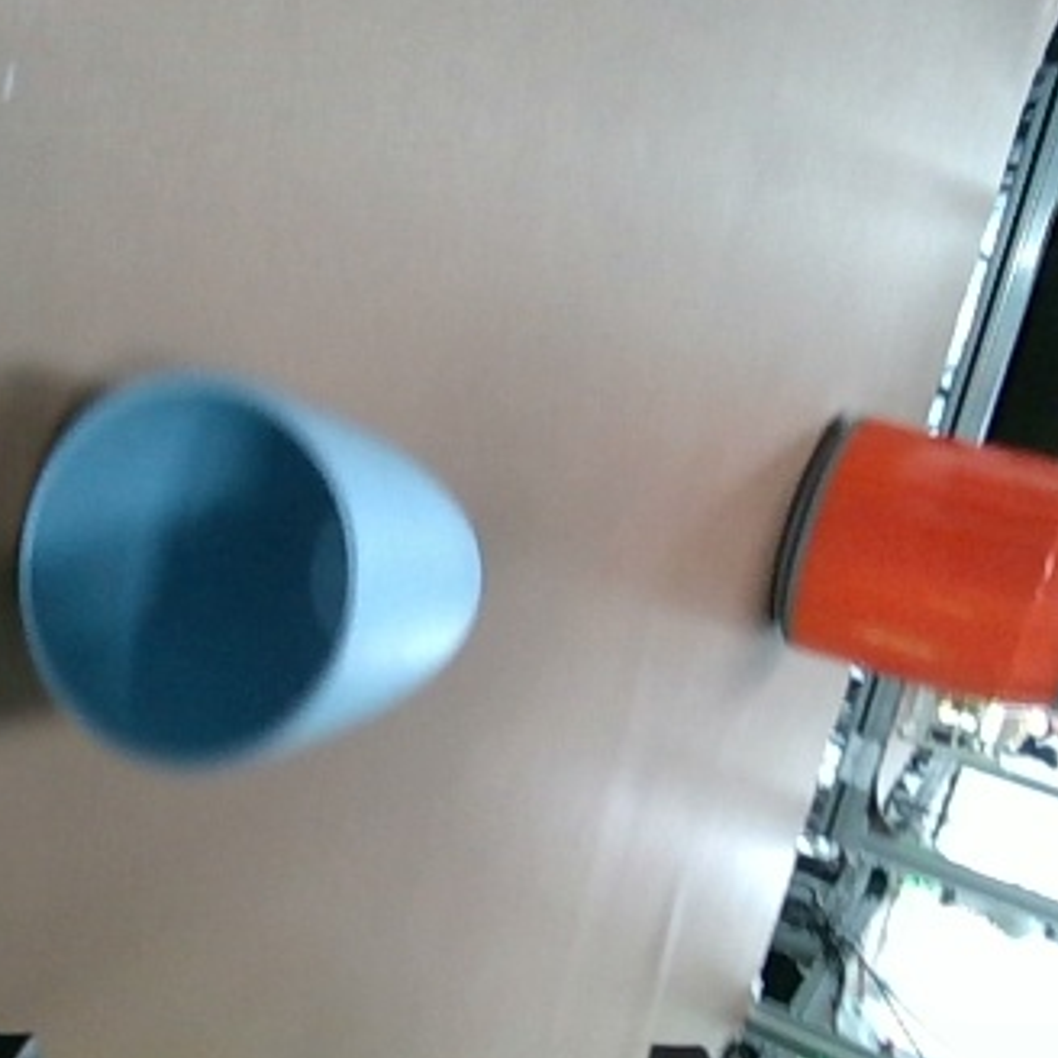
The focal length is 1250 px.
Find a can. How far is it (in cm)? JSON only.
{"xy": [953, 556], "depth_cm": 82.0}
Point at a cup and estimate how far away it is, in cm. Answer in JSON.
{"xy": [237, 562], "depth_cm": 30.5}
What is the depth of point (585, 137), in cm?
42.4
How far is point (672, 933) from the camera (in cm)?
96.3
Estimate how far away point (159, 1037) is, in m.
0.37
